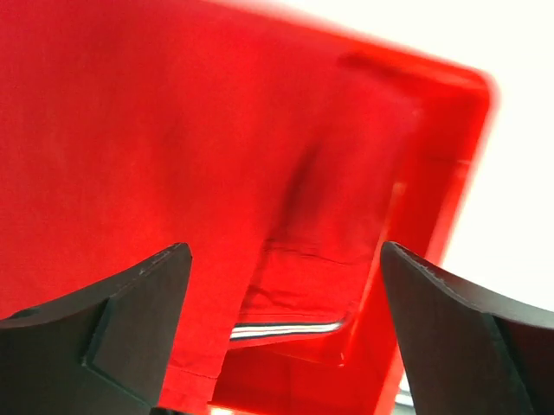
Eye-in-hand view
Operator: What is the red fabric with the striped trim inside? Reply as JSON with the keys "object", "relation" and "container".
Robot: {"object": "red fabric with striped trim", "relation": "in", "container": "red bin"}
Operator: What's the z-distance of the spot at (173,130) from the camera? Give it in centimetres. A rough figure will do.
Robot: About 19 centimetres
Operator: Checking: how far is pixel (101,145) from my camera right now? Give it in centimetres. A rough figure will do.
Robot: About 18 centimetres
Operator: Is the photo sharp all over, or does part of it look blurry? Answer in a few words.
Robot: Partly blurry, especially towards the top
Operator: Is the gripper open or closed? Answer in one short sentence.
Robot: The gripper is open.
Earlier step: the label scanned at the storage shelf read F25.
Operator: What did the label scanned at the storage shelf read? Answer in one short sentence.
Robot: The label read F25.
